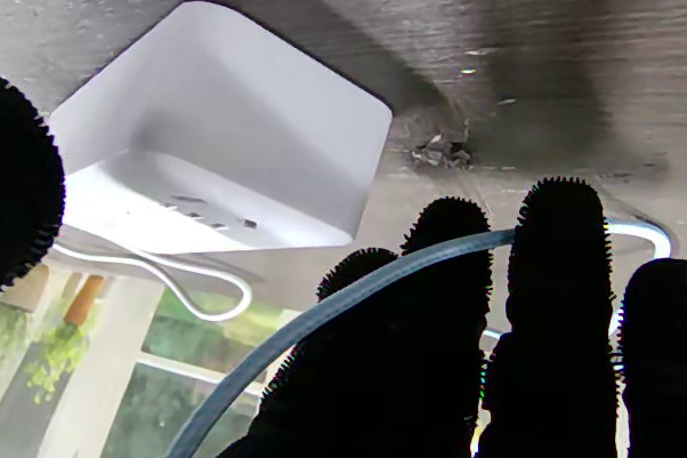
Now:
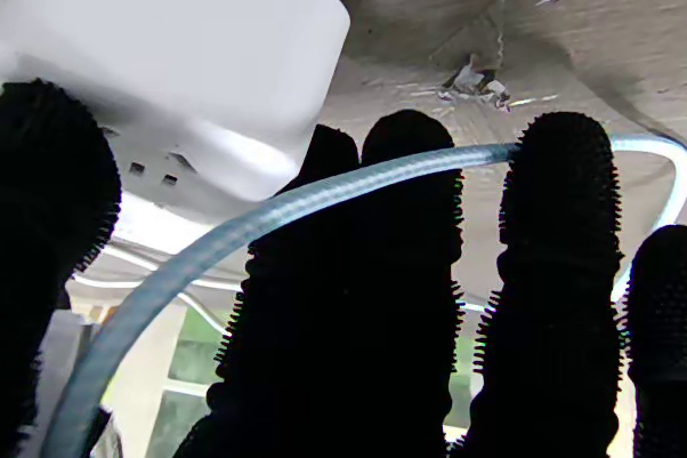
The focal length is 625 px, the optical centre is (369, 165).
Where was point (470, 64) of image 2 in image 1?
[440, 136]
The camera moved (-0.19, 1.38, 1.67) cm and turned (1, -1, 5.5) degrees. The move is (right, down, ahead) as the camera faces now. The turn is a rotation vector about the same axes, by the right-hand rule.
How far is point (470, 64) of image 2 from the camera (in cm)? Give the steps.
Match in image 1: (440, 136)
Lens distortion: small
Without the rotation = (440, 136) rotated by (-1, 1, -5.5) degrees = (448, 140)
Parallax in y = 140 - 64 = 76 px
Pixels from centre = 140 - 165 = -25 px
Depth = (focal length × move down - pixels from centre × move ahead) / parallax = (625 × 1.38 - (-25) × 1.67) / 76 = (862.5 - (-41.75)) / 76 = 904.25 / 76 = 11.9 cm
